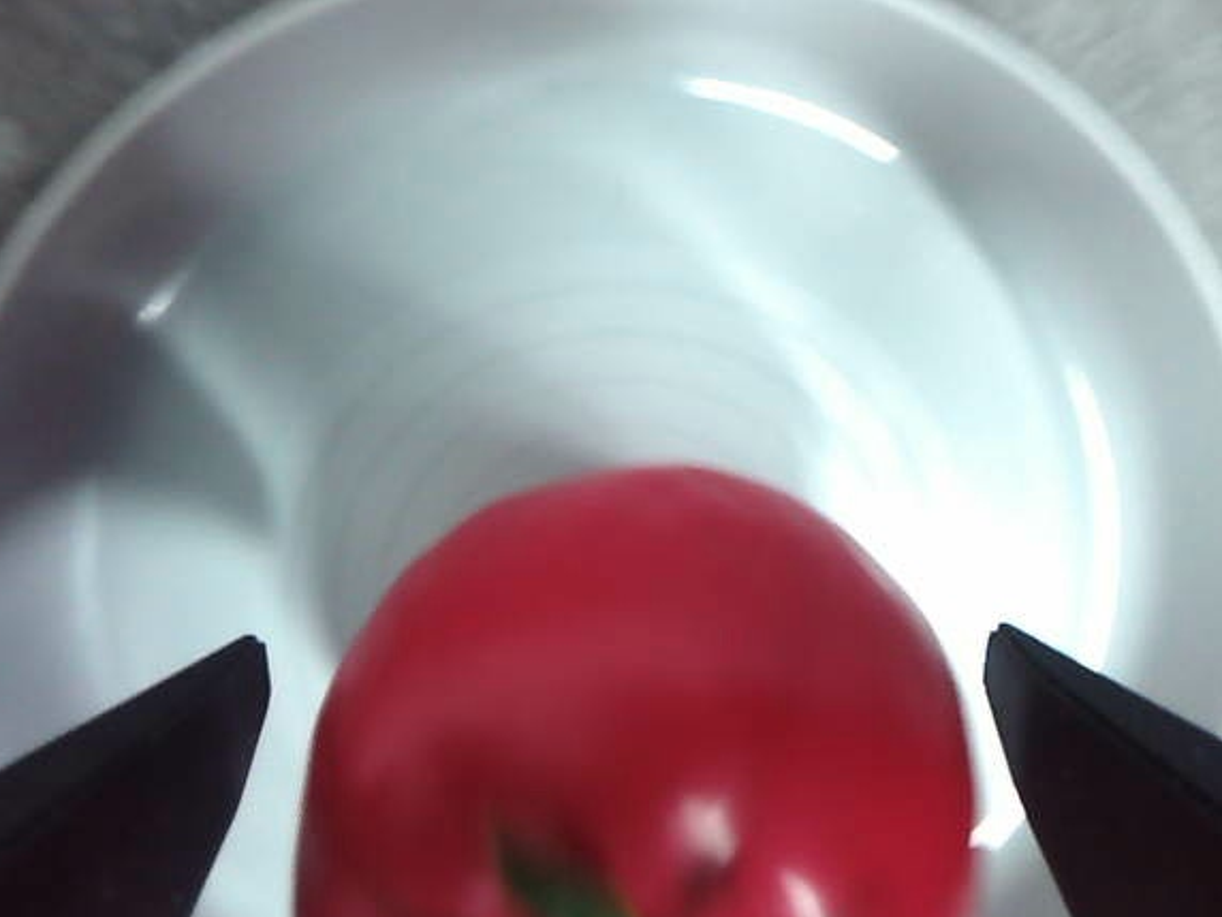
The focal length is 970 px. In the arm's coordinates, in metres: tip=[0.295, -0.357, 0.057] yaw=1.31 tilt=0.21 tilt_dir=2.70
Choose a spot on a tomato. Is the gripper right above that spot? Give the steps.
Tomato: pixel (637, 712)
Going straight down, the gripper lands at: (638, 657)
Offset right in the picture ≈ -0.002 m
Offset up in the picture ≈ 0.008 m (as if seen from straight overhead; perspective puts the point's pixel below the landing spot)
Picture right, in the arm's axes = (cos(yaw), sin(yaw)) = (cos(1.31), sin(1.31)) = (0.258, 0.966)
Picture up, in the arm's axes = (-sin(yaw), cos(yaw)) = (-0.966, 0.258)
Move = offset right * picture right + offset up * picture up = -0.002 * (0.258, 0.966) + 0.008 * (-0.966, 0.258) = (-0.008, 0.000) m
Goal = tip + move = (0.295, -0.357) + (-0.008, 0.000) = (0.287, -0.357) m
Distance to move = sqrt((-0.008)^2 + 0.000^2) = 0.008 m
Lined up (within 0.02 m)? 0.008 < 0.02, so yes
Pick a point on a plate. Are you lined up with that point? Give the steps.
Plate: pixel (1129, 274)
Going straight down, the gripper lands at: (638, 657)
Offset right in the picture ≈ 0.067 m
Offset up in the picture ≈ 0.048 m
Picture right, in the arm's axes = (cos(yaw), sin(yaw)) = (cos(1.31), sin(1.31)) = (0.258, 0.966)
Picture up, in the arm's axes = (-sin(yaw), cos(yaw)) = (-0.966, 0.258)
Move = offset right * picture right + offset up * picture up = 0.067 * (0.258, 0.966) + 0.048 * (-0.966, 0.258) = (-0.029, 0.077) m
Goal = tip + move = (0.295, -0.357) + (-0.029, 0.077) = (0.266, -0.280) m
Distance to move = sqrt((-0.029)^2 + 0.077^2) = 0.082 m
Lined up (within 0.02 m)? 0.082 >= 0.02, so no
